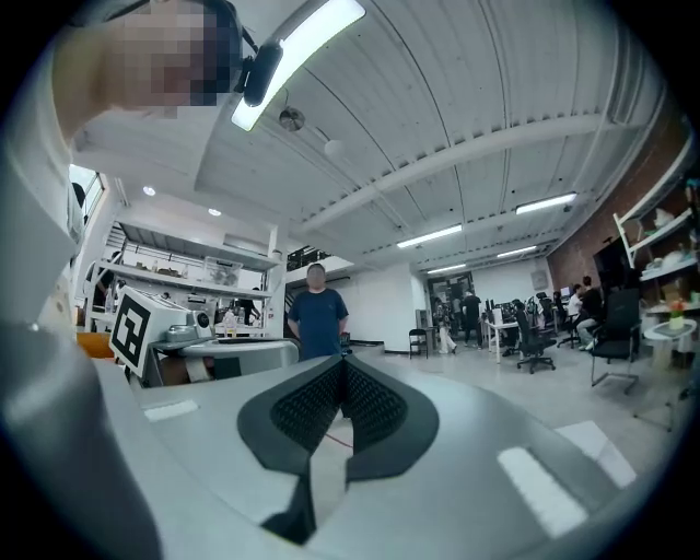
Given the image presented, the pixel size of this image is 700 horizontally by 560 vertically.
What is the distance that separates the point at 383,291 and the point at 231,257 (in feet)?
14.720

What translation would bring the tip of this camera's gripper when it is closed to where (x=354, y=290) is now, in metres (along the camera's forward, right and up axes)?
(5.946, 0.266, -0.435)

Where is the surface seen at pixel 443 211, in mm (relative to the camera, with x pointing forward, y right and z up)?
(2698, 1763, 1208)

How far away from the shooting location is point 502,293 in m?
4.546

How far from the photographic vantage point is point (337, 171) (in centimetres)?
190.1

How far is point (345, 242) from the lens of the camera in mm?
3911

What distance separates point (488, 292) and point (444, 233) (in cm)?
429.7

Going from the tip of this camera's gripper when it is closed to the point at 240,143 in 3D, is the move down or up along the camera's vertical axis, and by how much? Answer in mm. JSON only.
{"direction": "up", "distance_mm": 1512}

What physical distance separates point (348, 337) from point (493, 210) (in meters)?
5.140

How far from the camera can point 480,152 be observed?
1.252 metres

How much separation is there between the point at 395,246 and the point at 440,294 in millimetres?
3517

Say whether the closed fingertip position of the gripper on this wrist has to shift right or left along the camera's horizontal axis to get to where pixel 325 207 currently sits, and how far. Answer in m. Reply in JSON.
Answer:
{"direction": "left", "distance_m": 0.366}

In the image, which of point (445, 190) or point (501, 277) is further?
point (501, 277)

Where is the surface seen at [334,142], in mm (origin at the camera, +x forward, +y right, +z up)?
(1227, -120, 1186)

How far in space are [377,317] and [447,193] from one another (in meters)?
4.127

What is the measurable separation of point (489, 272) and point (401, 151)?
228.38 inches

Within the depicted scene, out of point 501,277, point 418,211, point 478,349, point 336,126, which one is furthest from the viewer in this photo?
point 501,277

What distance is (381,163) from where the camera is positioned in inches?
70.64

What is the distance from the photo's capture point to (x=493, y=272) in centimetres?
486.5

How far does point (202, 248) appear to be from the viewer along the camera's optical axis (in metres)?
1.485

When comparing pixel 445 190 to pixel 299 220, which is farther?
pixel 299 220

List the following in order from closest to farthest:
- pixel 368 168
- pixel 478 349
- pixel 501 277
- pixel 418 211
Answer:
pixel 368 168 < pixel 418 211 < pixel 478 349 < pixel 501 277

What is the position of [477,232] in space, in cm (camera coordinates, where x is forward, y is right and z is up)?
(339.7, 318.0, 109.8)

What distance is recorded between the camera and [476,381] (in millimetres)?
1957

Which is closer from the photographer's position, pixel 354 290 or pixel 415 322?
pixel 415 322

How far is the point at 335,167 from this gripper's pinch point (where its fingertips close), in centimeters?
224.4

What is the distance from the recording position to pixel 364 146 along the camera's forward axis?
1.556 m
